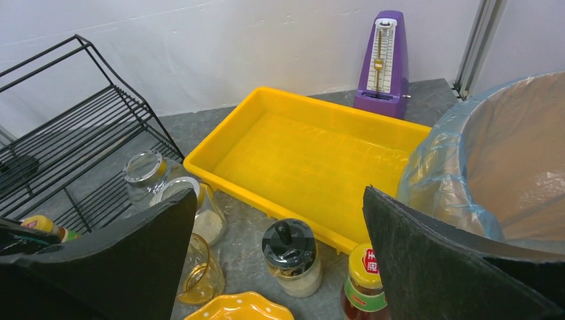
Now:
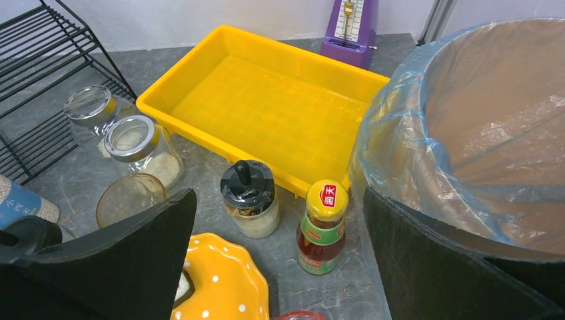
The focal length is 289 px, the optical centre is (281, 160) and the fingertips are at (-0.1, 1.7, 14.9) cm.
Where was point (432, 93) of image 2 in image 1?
[472, 147]
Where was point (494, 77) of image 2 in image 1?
[542, 127]
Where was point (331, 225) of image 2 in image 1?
[376, 291]
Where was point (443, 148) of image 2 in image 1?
[490, 215]
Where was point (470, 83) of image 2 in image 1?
[515, 134]
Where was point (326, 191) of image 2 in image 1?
[369, 256]
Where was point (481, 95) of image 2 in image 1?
[529, 144]
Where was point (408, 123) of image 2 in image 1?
[448, 188]
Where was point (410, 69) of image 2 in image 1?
[446, 129]
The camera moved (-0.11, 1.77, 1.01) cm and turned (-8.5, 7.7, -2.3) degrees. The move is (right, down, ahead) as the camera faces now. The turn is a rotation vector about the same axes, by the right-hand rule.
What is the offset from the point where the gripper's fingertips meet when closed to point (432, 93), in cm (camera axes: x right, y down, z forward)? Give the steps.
Same point in image 1: (472, 147)
Lens distortion: small
With the camera's turn undone = (472, 147) rotated by (8.5, -7.7, 2.3) degrees = (424, 113)
Disparity in y = 113 - 93 = 20 px
Pixels from centre = 113 - 160 = -47 px
Depth = (focal length · move down - pixels from centre · move ahead) / disparity = (289 · 1.77 - (-47) · 1.01) / 20 = (511.53 - (-47.47)) / 20 = 559 / 20 = 27.9 cm
Right of the camera ≈ 14.7 cm
Down from the camera ≈ -6.6 cm
From the fingertips = (right, down, depth) - fingertips = (14.7, -6.6, 27.9) - (-0.1, 1.7, 14.9) = (14.8, -8.3, 13.0) cm
Would closing now pinch that exact spot? no
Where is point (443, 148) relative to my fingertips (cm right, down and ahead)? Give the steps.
Same point in image 1: (490, 215)
Lens distortion: small
With the camera's turn undone = (490, 215) rotated by (8.5, -7.7, 2.3) degrees = (432, 176)
Disparity in y = 176 - 148 = 28 px
Pixels from centre = 176 - 160 = 16 px
Depth = (focal length · move down - pixels from centre · move ahead) / disparity = (289 · 1.77 - 16 · 1.01) / 28 = (511.53 - 16.16) / 28 = 495.37 / 28 = 17.7 cm
Right of the camera = (x - centre x) · depth / focal length = (443 - 281) · 17.7 / 289 = 9.9 cm
Down from the camera = (y - centre y) · depth / focal length = (148 - 160) · 17.7 / 289 = -0.7 cm
From the fingertips = (right, down, depth) - fingertips = (9.9, -0.7, 17.7) - (-0.1, 1.7, 14.9) = (10.0, -2.4, 2.8) cm
Would closing now pinch that exact spot? no
